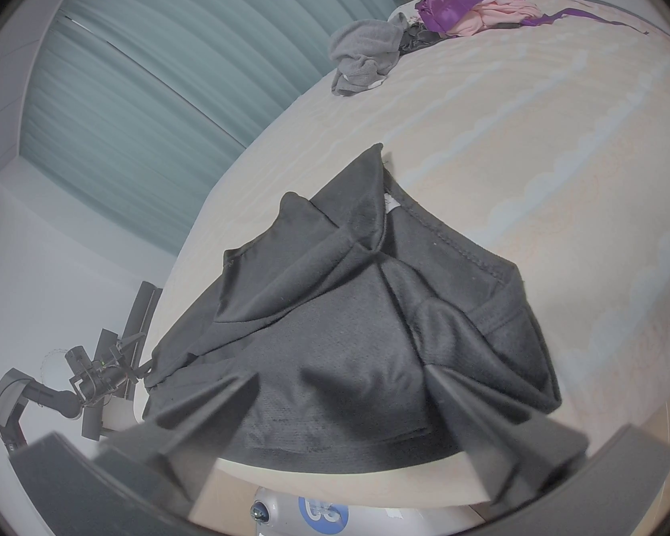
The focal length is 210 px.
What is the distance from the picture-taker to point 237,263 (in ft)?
0.766

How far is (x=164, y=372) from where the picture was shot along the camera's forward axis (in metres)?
0.285

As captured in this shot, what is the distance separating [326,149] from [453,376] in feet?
0.973

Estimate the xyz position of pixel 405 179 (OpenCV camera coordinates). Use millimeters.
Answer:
(55, -69, 151)

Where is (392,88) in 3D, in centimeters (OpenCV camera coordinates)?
(8.7, -27.3, 24.9)

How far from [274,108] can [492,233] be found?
167.6cm

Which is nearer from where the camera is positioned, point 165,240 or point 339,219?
point 339,219

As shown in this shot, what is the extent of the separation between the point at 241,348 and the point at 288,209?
0.491ft

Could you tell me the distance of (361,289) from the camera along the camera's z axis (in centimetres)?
11.7

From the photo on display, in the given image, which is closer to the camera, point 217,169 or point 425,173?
point 425,173

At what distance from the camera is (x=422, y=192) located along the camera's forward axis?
13.5 cm

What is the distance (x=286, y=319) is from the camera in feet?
0.484

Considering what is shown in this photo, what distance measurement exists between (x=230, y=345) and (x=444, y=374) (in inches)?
7.74

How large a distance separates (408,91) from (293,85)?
1.413 metres

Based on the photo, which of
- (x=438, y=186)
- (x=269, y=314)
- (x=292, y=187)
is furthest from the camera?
(x=292, y=187)

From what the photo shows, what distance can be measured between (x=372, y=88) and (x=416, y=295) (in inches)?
15.32

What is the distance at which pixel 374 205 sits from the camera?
14.2 centimetres

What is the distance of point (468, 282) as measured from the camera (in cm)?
8.8

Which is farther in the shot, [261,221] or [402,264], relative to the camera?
[261,221]

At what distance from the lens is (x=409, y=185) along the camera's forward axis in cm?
14.5

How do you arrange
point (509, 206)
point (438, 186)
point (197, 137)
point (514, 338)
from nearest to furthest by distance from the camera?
point (514, 338)
point (509, 206)
point (438, 186)
point (197, 137)

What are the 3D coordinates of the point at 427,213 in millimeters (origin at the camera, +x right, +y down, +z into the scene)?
(59, -35, 123)

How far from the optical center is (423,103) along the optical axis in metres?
0.183
